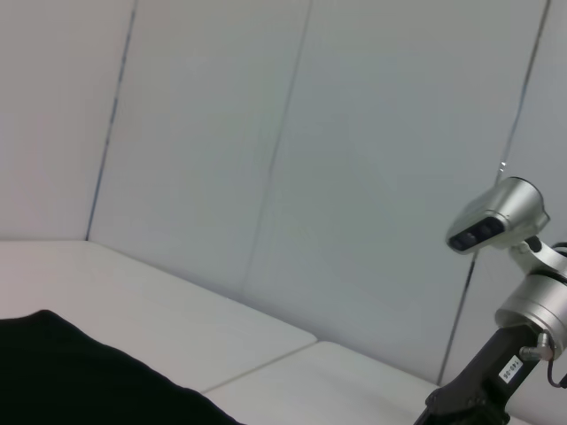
**Next, the distance between the pale panelled wall at [309, 132] and the black shirt at [71, 371]. Give it in cm. Reply in plain English.**
About 57.2 cm apart.

**The pale panelled wall at [309, 132] — depth? Give it in cm. Reply in plain English.**
About 96.4 cm.

**The point at [318, 230]: how much farther than the black shirt at [71, 371]? Give it in cm. Reply in plain English.**
38.2 cm farther.

**Which of the point at [417, 391] or the point at [169, 199] is the shorter distance from the camera? Reply in plain English.**
The closer one is the point at [417, 391].

**Camera distance of the point at [448, 112]? Give it in cm. Reply in plain English.**
Roughly 85.4 cm from the viewpoint.

**does the camera sit more than 200 cm from the table at [266, 358]
(yes/no)**
No.

**Which has the larger distance to the camera, the point at [184, 64] or the point at [489, 297]? Reply in plain English.**
That would be the point at [184, 64].

**Distance from the table at [266, 358] to the point at [448, 112]? Give it in cm. Reply in plain English.**
Just about 47.1 cm.

